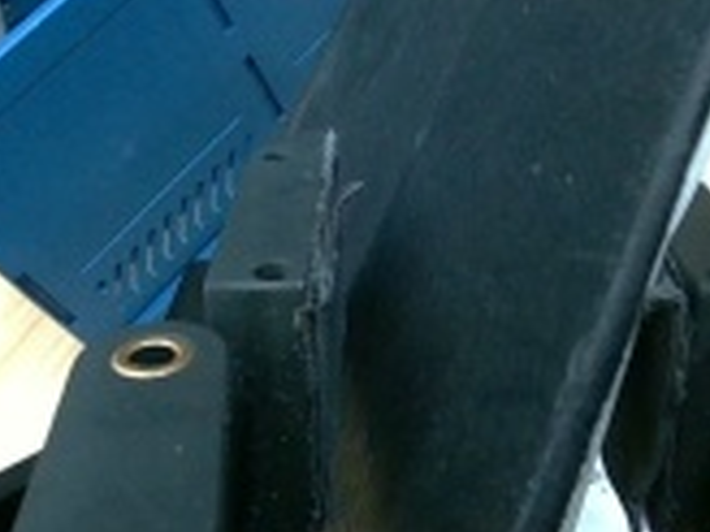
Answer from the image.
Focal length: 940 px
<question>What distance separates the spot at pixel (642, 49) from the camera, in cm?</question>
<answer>7.8 centimetres</answer>
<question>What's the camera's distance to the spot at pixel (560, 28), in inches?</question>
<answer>3.7 inches</answer>
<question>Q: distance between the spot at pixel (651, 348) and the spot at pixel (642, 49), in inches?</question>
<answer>1.0 inches</answer>
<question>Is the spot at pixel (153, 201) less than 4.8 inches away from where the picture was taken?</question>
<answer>No</answer>
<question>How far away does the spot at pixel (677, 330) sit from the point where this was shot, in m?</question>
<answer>0.078 metres</answer>
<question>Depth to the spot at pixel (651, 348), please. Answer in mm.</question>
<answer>83 millimetres</answer>
